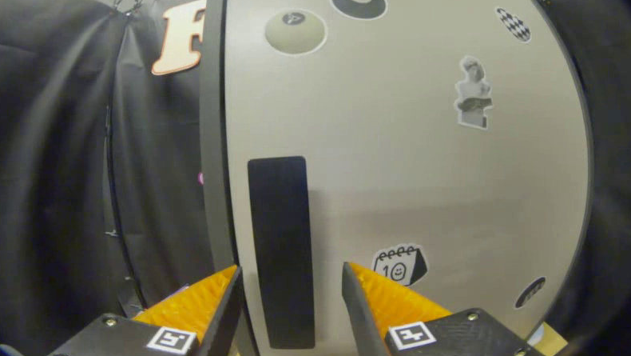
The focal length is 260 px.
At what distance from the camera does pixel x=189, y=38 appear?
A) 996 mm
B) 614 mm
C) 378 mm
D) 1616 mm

B)

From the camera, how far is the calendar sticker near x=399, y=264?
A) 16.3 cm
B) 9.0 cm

A)

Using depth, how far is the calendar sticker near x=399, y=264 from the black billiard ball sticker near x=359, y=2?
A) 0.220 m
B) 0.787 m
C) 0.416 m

A)

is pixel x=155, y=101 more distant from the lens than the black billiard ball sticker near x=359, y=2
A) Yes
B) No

A)

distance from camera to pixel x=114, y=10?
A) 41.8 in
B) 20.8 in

B)

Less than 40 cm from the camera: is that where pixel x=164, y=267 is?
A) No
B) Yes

A)

